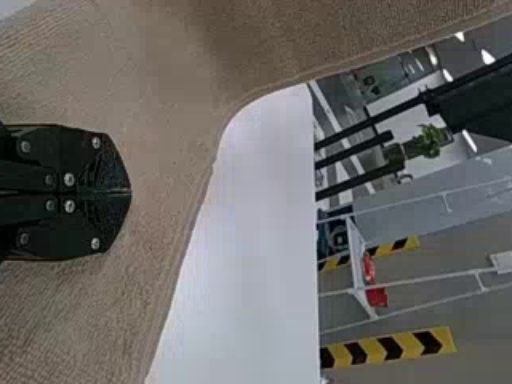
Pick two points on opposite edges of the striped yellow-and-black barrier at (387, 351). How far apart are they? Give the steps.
Actual span ≈ 13.1 cm
Edge pixels: (385, 336), (389, 361)
Span in pixels = √((389 − 385)² + (361 − 336)²) = 25 px
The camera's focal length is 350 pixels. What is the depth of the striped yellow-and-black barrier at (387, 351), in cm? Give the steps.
Depth = focal length × actual span ÷ span in pixels = 350 × 13.1 ÷ 25 = 183.4 cm
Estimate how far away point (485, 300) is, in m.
1.731
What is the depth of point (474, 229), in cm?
203.5
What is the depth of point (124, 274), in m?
0.193
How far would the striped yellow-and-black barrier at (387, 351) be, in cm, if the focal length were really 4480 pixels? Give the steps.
Depth = focal length × actual span ÷ span in pixels = 4480 × 13.1 ÷ 25 = 2347.5 cm
